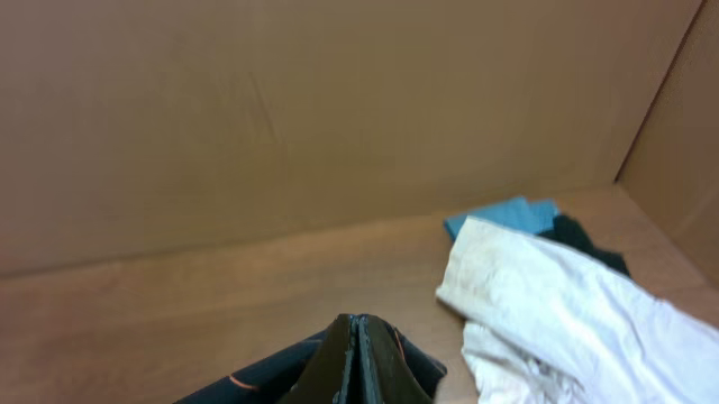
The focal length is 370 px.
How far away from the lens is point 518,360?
1.697ft

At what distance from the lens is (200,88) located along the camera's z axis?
21.60 inches

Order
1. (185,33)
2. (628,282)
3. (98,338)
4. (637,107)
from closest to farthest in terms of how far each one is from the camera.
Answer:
(185,33) < (628,282) < (637,107) < (98,338)

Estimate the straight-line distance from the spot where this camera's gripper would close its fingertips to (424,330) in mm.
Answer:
559

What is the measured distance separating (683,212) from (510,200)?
0.281 m

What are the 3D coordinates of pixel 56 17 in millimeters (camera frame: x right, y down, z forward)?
(-384, -235, 464)

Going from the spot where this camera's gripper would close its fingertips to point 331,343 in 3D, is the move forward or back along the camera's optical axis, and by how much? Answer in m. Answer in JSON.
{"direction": "back", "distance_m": 0.021}

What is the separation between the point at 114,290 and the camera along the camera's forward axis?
2.519ft

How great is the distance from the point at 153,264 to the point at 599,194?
3.171 ft

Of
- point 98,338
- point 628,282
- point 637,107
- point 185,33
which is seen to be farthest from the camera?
point 98,338

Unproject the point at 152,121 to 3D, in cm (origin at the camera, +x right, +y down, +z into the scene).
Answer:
(-32.7, -12.7, 58.1)

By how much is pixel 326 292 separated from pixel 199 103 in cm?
39.5

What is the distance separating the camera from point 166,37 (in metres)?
0.493

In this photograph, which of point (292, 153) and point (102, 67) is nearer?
point (102, 67)

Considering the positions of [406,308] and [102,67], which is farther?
[406,308]

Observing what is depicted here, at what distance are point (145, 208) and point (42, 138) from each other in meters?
0.197

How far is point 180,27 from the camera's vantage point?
48.7 centimetres

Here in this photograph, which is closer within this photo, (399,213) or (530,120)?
(530,120)

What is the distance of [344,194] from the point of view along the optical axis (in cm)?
73.3

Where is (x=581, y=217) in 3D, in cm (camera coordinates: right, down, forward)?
(44.6, 3.3, 71.8)

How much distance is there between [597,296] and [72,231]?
974 mm

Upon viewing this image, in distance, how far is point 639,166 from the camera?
27.21 inches

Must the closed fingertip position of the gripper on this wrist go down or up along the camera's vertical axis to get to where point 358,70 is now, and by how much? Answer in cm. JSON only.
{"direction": "up", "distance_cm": 23.3}

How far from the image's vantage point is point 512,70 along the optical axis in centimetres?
57.3

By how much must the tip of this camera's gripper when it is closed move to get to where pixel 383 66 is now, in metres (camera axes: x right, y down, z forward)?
(0.042, -0.238, 0.457)

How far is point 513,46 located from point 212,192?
1.892 feet

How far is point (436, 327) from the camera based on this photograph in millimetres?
610
